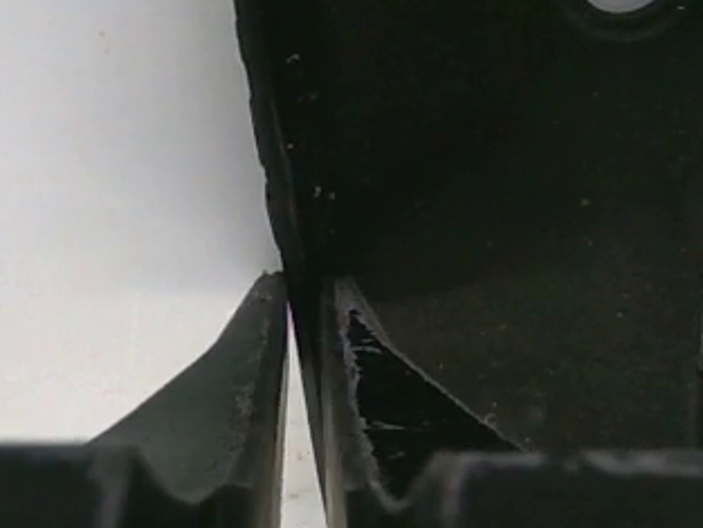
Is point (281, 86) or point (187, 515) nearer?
point (187, 515)

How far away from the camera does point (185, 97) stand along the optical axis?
133mm

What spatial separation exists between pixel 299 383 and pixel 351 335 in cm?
1.2

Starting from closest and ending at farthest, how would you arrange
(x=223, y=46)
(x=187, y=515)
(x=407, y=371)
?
(x=187, y=515) → (x=407, y=371) → (x=223, y=46)

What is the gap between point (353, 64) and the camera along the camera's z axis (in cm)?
13.4

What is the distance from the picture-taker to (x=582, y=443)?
17.2 centimetres

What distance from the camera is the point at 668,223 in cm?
15.1

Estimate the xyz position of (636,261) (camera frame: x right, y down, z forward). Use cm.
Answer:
(4.9, -0.1, 15.4)

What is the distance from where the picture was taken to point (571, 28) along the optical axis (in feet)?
0.44

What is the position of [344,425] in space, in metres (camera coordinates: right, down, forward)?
(-0.001, 0.016, 0.089)

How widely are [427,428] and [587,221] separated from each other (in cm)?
7.4

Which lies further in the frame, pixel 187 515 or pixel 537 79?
pixel 537 79

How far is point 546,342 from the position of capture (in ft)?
0.53

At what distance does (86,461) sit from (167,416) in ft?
0.18

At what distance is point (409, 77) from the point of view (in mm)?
136

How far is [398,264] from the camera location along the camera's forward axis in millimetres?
151

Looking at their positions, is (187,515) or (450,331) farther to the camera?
(450,331)

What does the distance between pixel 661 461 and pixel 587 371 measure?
13.3cm

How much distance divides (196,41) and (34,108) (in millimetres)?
27

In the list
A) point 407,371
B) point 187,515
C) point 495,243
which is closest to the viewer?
point 187,515

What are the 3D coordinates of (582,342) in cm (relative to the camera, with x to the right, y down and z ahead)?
(4.1, 1.4, 16.1)

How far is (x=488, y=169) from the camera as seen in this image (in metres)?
0.14

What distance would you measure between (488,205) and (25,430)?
0.302ft
